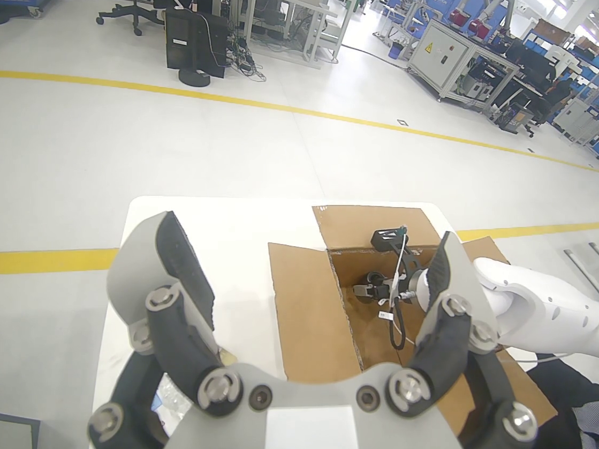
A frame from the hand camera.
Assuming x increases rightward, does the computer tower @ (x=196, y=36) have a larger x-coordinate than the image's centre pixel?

No.

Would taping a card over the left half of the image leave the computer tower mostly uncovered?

No.

